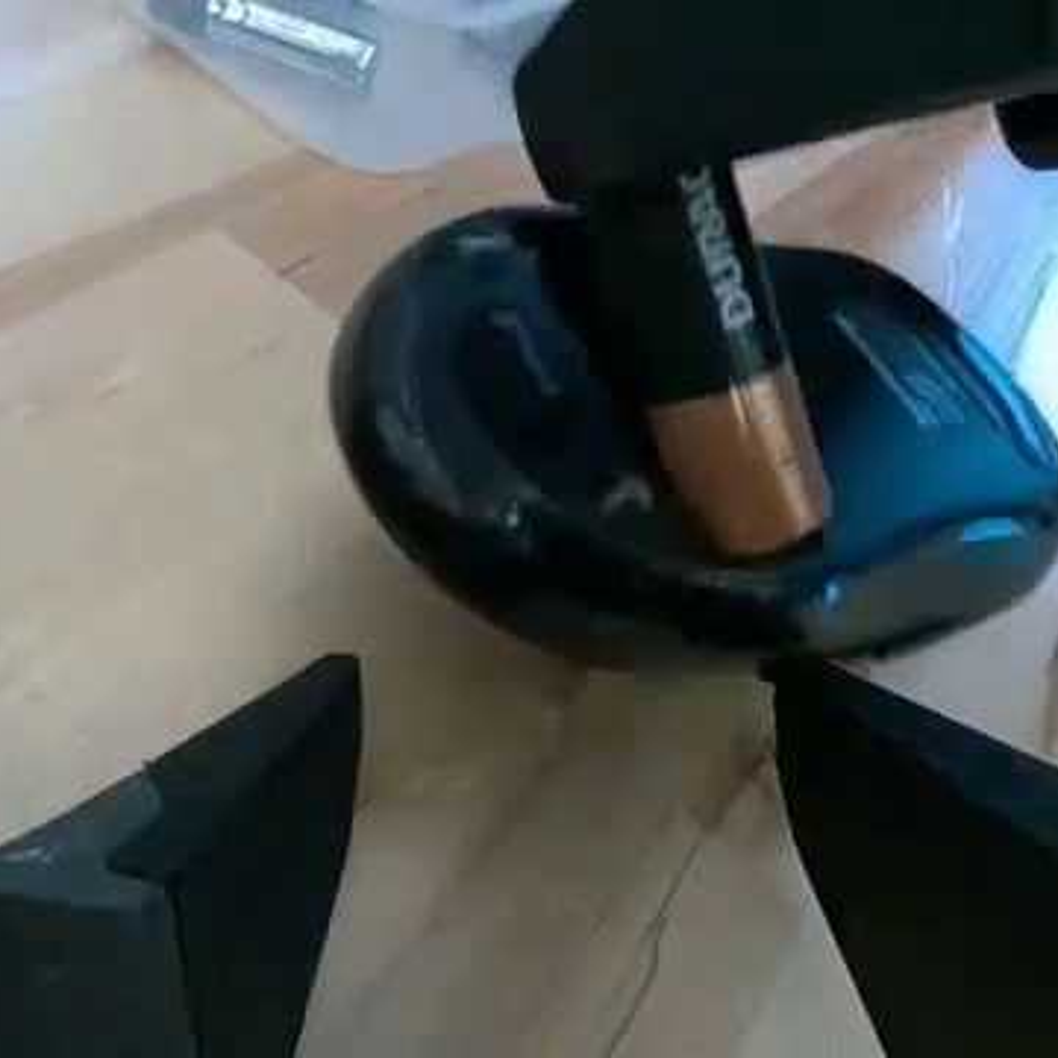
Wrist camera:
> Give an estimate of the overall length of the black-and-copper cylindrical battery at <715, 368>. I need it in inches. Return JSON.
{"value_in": 1.5}
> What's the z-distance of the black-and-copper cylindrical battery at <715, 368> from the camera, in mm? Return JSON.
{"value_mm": 95}
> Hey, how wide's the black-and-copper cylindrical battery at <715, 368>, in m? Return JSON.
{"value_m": 0.015}
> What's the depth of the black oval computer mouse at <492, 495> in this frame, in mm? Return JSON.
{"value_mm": 95}
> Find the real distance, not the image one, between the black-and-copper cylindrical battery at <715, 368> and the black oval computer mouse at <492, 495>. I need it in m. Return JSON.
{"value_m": 0.026}
